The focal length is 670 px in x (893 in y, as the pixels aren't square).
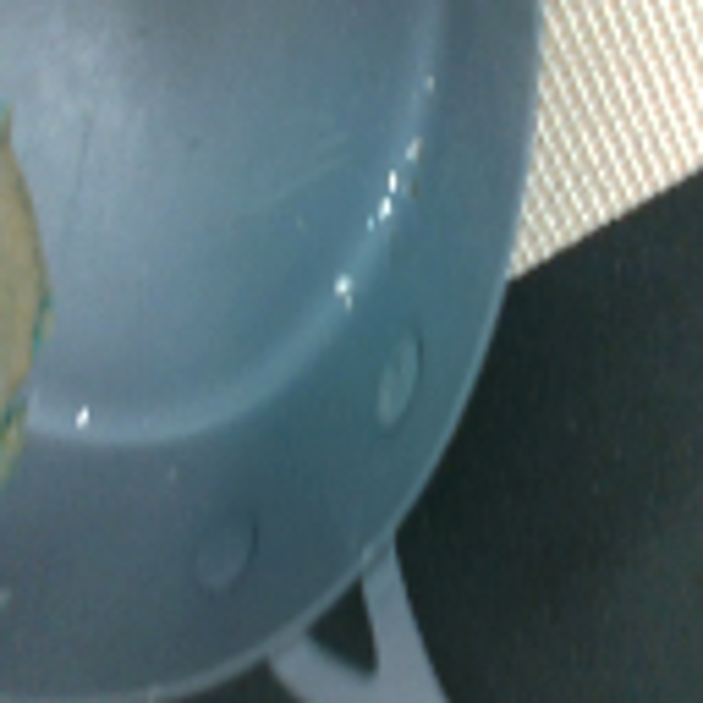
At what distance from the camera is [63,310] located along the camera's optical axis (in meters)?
0.112

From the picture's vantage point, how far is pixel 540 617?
138 mm

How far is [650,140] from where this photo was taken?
0.368 ft

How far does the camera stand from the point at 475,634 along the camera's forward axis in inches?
5.53

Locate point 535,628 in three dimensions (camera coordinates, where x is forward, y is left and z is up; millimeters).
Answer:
(139, -38, -42)

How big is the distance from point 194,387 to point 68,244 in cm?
2.7

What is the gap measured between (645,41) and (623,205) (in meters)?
0.020

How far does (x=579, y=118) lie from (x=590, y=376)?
34 millimetres

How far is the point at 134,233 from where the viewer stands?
4.35 inches

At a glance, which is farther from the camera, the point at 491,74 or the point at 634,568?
the point at 634,568

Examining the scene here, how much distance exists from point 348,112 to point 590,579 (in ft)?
0.275

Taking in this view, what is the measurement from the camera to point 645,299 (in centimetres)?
11.7

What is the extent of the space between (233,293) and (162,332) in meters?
0.013

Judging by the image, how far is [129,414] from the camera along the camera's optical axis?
0.116m

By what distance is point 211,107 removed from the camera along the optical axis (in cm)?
10.5

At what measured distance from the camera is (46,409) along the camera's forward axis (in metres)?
0.114

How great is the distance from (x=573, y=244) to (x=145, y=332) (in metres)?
0.074

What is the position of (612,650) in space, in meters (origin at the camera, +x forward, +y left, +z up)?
(0.141, -0.055, -0.046)

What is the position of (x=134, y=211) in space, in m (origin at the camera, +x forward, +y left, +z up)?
(0.110, 0.035, 0.018)
